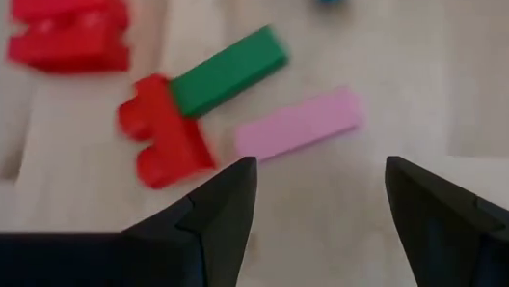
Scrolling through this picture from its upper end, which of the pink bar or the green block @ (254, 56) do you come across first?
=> the green block
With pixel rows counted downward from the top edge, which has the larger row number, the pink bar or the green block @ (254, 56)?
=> the pink bar
